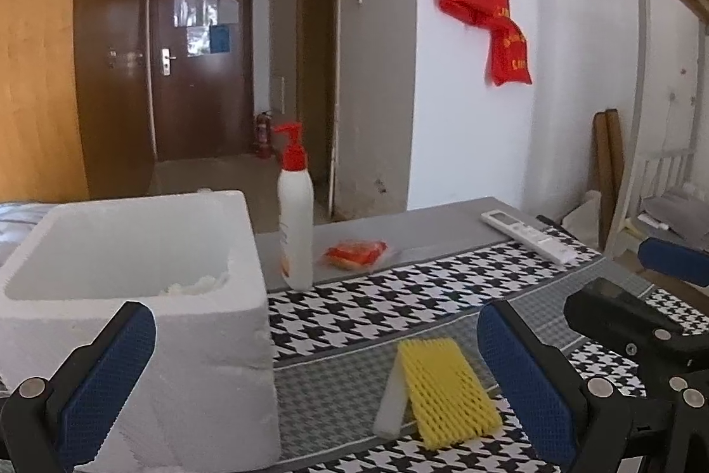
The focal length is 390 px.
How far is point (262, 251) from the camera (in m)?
0.56
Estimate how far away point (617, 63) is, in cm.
181.7
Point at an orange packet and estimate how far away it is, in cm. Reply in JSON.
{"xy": [355, 253], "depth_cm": 51.7}
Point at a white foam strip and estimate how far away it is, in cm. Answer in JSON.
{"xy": [390, 402], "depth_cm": 29.0}
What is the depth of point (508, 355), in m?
0.09
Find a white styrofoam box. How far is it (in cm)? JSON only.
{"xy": [198, 373], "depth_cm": 18.8}
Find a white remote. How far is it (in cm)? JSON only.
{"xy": [528, 235], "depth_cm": 55.5}
